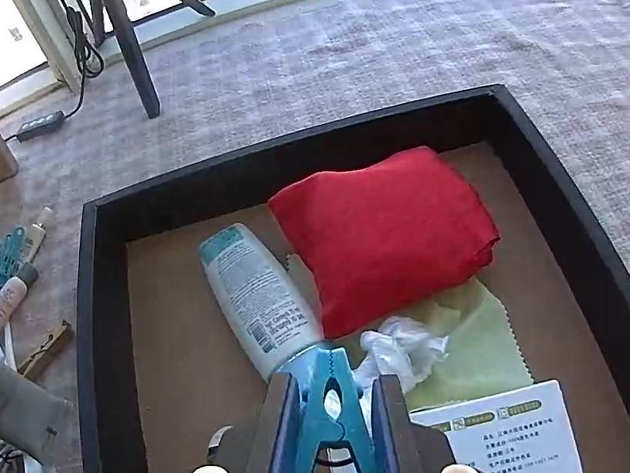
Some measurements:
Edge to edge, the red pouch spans 4 inches.
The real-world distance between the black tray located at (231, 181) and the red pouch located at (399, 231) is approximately 5 inches.
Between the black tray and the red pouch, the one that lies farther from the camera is the black tray.
